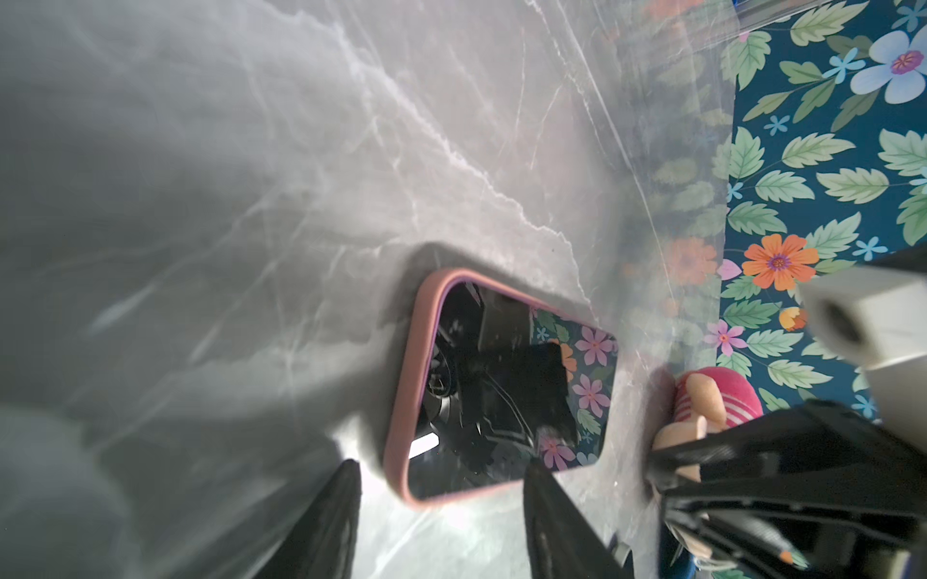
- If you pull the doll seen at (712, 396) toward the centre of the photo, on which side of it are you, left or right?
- left
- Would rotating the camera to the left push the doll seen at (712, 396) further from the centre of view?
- yes
